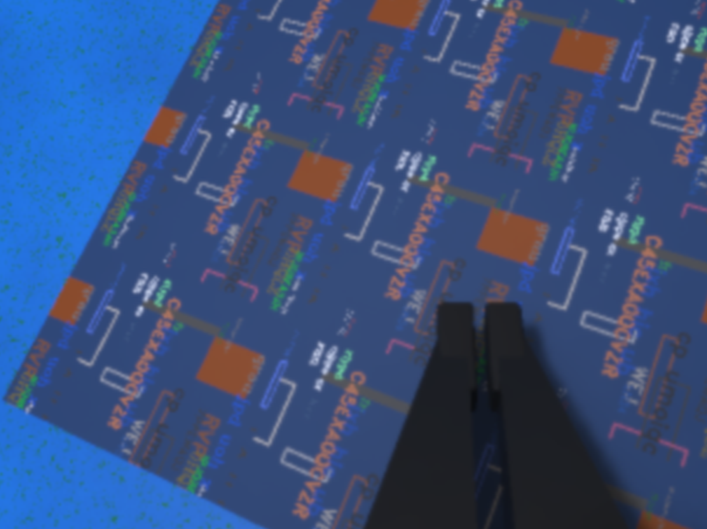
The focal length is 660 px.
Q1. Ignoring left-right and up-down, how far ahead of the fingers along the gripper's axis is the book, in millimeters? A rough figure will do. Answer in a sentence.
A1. The axial distance from the jaws to the book is 14 millimeters.

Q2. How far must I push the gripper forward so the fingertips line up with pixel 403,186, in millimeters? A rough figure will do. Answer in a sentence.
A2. Measured along the approach axis, the fingertips are short of pixel 403,186 by 41 millimeters.

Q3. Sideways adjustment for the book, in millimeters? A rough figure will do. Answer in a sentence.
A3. Compared with the fingertips, the book sits off to the side by 45 millimeters right.

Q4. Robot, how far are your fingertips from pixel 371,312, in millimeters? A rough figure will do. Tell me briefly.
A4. Pixel 371,312 is located 31 millimeters from the end effector's fingertips.

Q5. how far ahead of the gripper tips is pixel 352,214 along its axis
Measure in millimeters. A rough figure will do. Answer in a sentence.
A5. Counting only the direction the gripper points, pixel 352,214 is ahead of the jaw tips by 36 millimeters.

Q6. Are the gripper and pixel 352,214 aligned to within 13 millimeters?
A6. Nope

